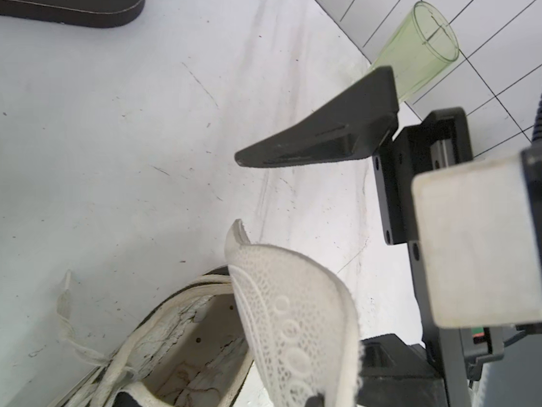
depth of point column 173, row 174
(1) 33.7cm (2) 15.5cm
1
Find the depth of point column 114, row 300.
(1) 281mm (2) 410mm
1
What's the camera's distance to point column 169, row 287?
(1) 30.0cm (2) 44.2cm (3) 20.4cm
1
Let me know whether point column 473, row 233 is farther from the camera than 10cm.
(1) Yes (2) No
2
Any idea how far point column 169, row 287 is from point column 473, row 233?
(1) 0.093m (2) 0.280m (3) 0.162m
2
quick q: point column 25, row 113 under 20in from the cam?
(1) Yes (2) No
1
